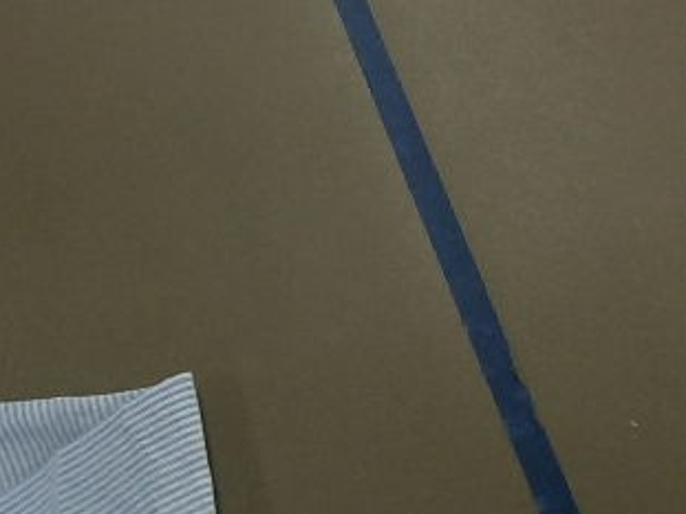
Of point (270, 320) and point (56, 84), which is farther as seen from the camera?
point (56, 84)

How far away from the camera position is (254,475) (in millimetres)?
298

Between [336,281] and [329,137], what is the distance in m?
0.05

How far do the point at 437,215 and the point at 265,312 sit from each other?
6.1 centimetres

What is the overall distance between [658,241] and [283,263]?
0.11 m

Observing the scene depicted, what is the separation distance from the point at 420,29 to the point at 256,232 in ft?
0.28

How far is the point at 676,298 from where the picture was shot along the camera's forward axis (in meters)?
0.29

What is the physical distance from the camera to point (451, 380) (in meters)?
0.30

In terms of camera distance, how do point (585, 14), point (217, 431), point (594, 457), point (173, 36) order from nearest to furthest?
point (594, 457), point (217, 431), point (585, 14), point (173, 36)

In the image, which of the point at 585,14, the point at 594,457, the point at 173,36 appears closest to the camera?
the point at 594,457

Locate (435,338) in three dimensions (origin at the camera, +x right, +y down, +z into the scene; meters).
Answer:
(0.027, 0.024, 0.301)

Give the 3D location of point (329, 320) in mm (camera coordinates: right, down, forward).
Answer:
(-4, 19, 309)

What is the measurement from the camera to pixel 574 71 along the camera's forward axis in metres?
0.32

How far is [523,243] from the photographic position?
0.30 metres

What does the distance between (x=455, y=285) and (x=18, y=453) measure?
0.473ft

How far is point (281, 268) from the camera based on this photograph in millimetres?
317

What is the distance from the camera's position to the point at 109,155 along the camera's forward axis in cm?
34.1

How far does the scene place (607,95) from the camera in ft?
1.03

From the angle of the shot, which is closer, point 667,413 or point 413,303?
point 667,413

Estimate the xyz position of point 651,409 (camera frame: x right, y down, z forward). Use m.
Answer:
(0.085, 0.042, 0.284)

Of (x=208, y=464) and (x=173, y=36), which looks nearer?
(x=208, y=464)

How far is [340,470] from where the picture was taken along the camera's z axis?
0.29 meters

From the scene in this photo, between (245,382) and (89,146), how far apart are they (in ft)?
0.33
